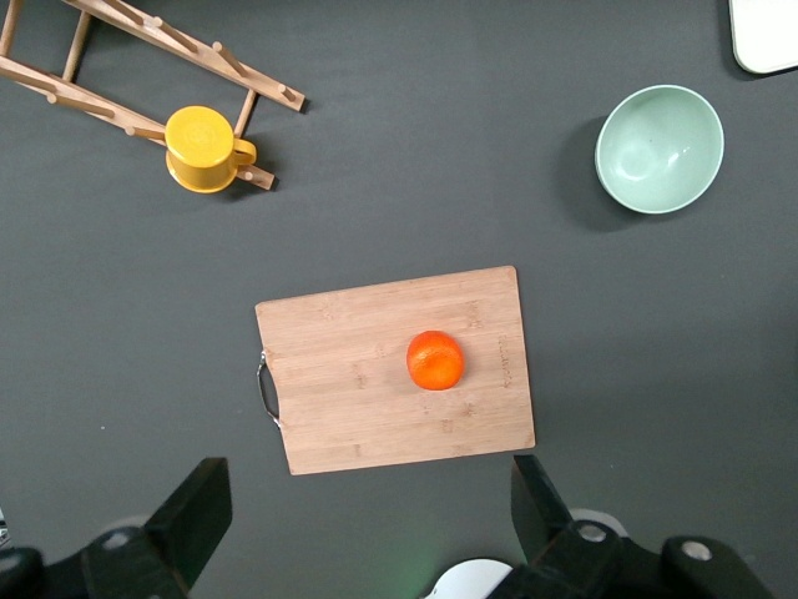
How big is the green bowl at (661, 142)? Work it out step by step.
True span ≈ 13.4 cm
Edge pixels: (617, 107), (703, 192)
Span in pixels = sqrt((703 - 617)^2 + (192 - 107)^2) = 121 px
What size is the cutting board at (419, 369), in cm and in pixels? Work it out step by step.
True span ≈ 32.6 cm
Edge pixels: (275, 387), (525, 356)
Span in pixels = sqrt((525 - 275)^2 + (387 - 356)^2) = 252 px
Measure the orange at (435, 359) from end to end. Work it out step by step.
True span ≈ 7.0 cm
Edge pixels: (435, 331), (435, 389)
Span in pixels = 389 - 331 = 58 px
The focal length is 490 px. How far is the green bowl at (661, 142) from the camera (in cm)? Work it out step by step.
Distance = focal length * true span / span in pixels = 490 * 13.4 / 121 = 54.3 cm
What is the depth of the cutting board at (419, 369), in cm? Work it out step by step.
Distance = focal length * true span / span in pixels = 490 * 32.6 / 252 = 63.4 cm
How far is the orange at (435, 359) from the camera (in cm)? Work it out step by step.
Distance = focal length * true span / span in pixels = 490 * 7.0 / 58 = 59.1 cm
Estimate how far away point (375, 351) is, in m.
0.62
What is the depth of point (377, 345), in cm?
61.8
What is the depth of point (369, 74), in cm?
57.3
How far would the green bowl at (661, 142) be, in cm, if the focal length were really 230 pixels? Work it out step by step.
Distance = focal length * true span / span in pixels = 230 * 13.4 / 121 = 25.5 cm
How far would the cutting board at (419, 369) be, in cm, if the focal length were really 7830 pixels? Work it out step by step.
Distance = focal length * true span / span in pixels = 7830 * 32.6 / 252 = 1012.9 cm
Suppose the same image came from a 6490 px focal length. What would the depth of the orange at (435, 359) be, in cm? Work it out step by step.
Distance = focal length * true span / span in pixels = 6490 * 7.0 / 58 = 783.3 cm
